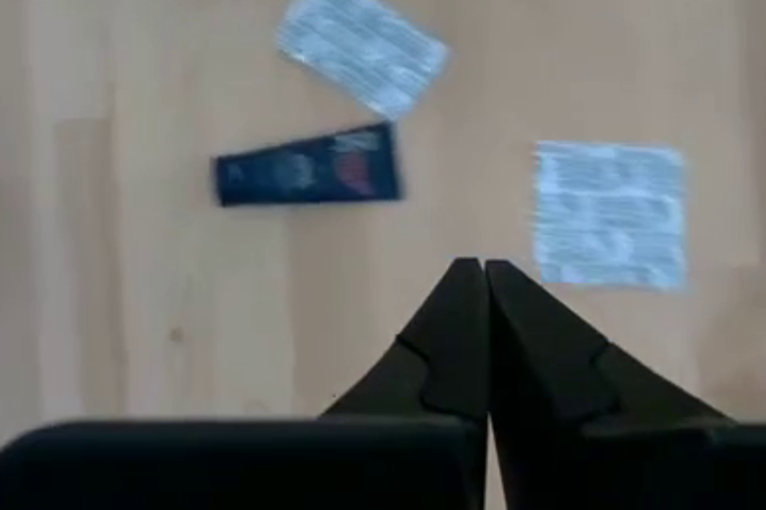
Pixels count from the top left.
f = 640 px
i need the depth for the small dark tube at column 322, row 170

35.7 cm

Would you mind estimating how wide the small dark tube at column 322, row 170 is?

3.4 cm

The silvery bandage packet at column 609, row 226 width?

9.0 cm

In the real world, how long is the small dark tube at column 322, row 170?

9.9 cm

